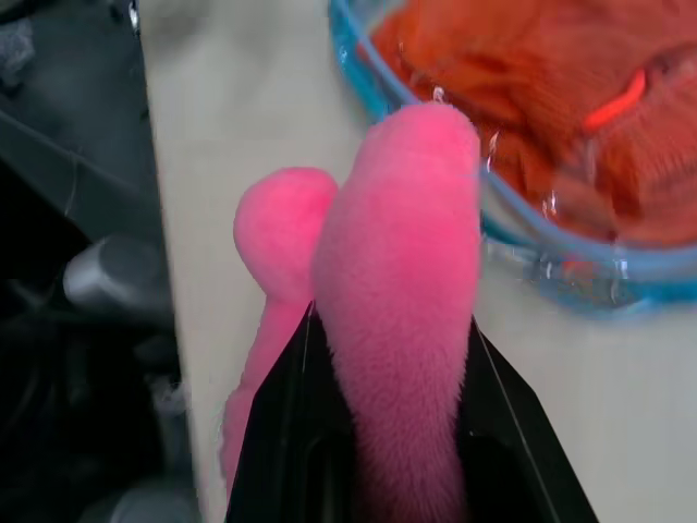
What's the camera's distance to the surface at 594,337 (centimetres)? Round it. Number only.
16
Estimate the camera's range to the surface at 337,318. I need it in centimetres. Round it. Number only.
7
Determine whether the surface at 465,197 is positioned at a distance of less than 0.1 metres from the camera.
Yes
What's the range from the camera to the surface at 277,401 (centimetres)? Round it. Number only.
6
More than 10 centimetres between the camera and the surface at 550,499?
No
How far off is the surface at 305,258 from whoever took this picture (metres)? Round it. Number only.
0.10
